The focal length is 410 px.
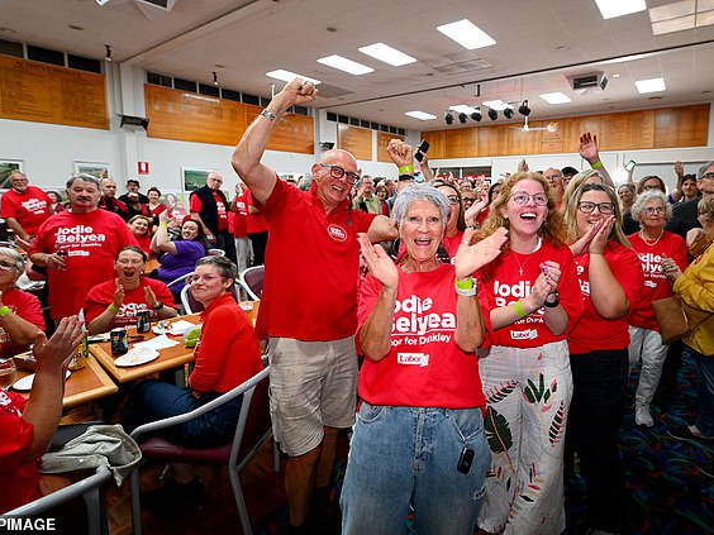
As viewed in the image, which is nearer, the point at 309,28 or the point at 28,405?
the point at 28,405

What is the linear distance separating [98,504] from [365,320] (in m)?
1.12

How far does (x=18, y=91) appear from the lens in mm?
7336

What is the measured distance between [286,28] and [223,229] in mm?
3462

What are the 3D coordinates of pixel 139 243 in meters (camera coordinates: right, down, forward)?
(-2.69, -0.30, 4.99)

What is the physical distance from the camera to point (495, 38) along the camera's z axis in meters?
6.92

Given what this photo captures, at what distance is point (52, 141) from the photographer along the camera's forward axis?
7795 mm

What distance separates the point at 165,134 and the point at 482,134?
35.9ft

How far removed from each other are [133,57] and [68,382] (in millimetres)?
8100

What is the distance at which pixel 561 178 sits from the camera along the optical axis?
15.0 ft

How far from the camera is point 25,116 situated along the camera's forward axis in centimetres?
746

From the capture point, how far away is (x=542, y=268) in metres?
1.63

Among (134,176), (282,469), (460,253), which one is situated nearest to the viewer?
(460,253)

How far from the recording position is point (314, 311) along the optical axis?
2.00m

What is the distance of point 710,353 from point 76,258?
472 cm

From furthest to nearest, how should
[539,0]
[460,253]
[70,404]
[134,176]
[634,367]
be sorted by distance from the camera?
[134,176] > [539,0] > [634,367] > [70,404] > [460,253]

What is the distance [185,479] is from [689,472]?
10.8 feet

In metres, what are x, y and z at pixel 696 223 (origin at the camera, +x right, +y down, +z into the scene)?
(3.25, -0.42, 3.91)

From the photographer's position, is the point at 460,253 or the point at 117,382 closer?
the point at 460,253

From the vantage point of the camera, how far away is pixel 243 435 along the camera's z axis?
2.02 meters

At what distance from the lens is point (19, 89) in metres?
7.35

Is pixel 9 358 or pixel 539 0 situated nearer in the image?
pixel 9 358

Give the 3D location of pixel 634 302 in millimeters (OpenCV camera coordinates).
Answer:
(1384, 177, 2033)
